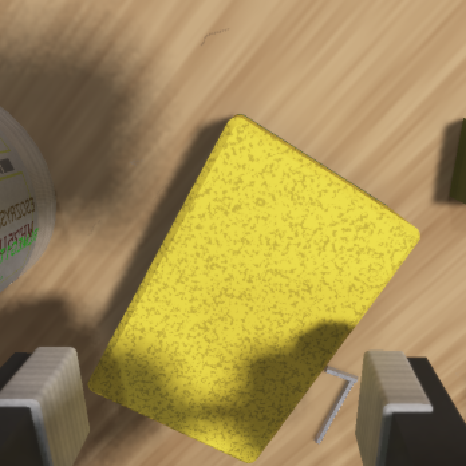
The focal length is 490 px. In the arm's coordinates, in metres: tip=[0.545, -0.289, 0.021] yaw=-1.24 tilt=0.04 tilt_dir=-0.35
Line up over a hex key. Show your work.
Hex key: at (339, 399)
Spot straight below the gripper: (225, 347)
Error right in the picture ≈ 0.042 m
Error up in the picture ≈ -0.040 m
Picture right, in the arm's axes = (cos(yaw), sin(yaw)) = (cos(-1.24), sin(-1.24)) = (0.325, -0.946)
Picture up, in the arm's axes = (-sin(yaw), cos(yaw)) = (0.946, 0.325)
Move = error right × picture right + error up × picture up = 0.042 × (0.325, -0.946) + (-0.040) × (0.946, 0.325) = (-0.024, -0.053) m
New position = tip + move = (0.545, -0.289) + (-0.024, -0.053) = (0.521, -0.342) m
Length of the move = √((-0.024)² + (-0.053)²) = 0.058 m
Lined up before the move (within 0.02 m)? 0.058 ≥ 0.02, so no
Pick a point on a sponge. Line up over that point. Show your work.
Sponge: at (251, 292)
Spot straight below the gripper: (225, 347)
Error right in the picture ≈ 0.008 m
Error up in the picture ≈ 0.017 m
Picture right, in the arm's axes = (cos(yaw), sin(yaw)) = (cos(-1.24), sin(-1.24)) = (0.325, -0.946)
Picture up, in the arm's axes = (-sin(yaw), cos(yaw)) = (0.946, 0.325)
Move = error right × picture right + error up × picture up = 0.008 × (0.325, -0.946) + 0.017 × (0.946, 0.325) = (0.019, -0.002) m
New position = tip + move = (0.545, -0.289) + (0.019, -0.002) = (0.564, -0.291) m
Length of the move = √(0.019² + (-0.002)²) = 0.019 m
Lined up before the move (within 0.02 m)? 0.019 < 0.02, so yes
